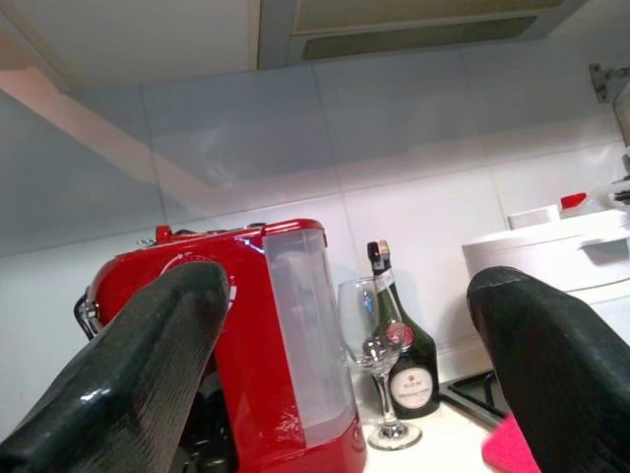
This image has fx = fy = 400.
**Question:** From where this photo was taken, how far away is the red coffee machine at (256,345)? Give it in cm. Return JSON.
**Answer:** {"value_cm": 40.4}

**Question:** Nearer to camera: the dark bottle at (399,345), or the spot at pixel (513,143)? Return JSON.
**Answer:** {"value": "dark bottle at (399,345)"}

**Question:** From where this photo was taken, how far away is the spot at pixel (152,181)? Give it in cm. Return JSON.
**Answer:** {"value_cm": 63.0}

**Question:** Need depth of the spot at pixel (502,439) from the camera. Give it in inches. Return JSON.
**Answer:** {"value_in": 15.8}

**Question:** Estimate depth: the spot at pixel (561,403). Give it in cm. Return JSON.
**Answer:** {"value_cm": 6.6}

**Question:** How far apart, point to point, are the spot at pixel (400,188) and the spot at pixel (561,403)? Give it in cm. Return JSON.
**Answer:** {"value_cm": 66.8}

